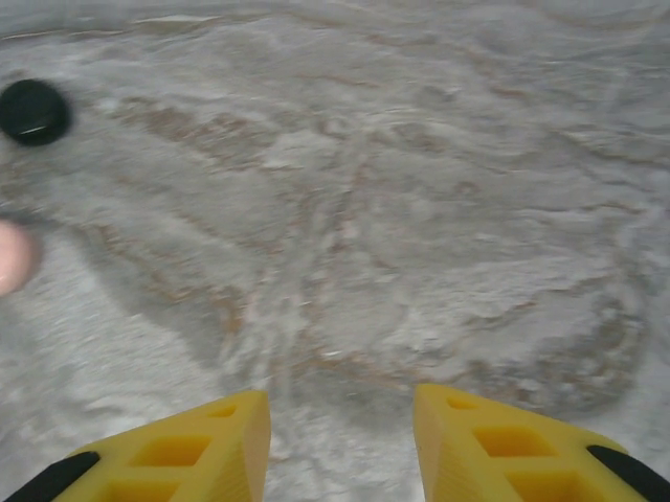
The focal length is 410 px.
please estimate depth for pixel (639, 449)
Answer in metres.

0.233 metres

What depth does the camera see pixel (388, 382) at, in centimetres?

24.2 centimetres

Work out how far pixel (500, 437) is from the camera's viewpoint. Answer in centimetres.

7.1 centimetres

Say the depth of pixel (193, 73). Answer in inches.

12.2 inches

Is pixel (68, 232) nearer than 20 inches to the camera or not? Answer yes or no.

Yes

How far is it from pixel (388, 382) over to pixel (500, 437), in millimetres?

177 millimetres

